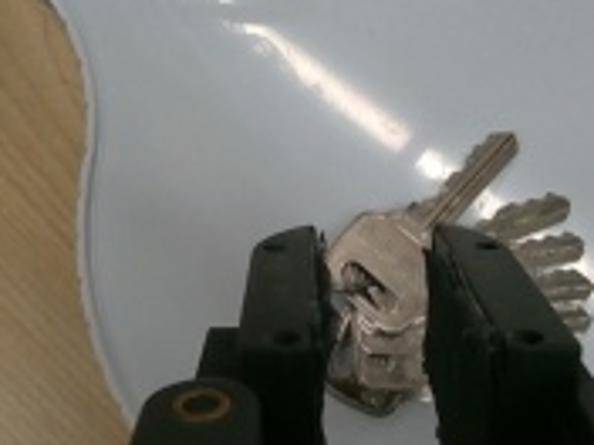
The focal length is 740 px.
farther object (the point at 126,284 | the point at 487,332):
The point at 126,284
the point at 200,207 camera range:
17.1cm
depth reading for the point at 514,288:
8.9cm
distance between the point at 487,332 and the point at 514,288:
1.2cm
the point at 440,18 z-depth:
17.1cm
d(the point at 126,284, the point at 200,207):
2.5cm
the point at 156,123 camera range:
17.4cm
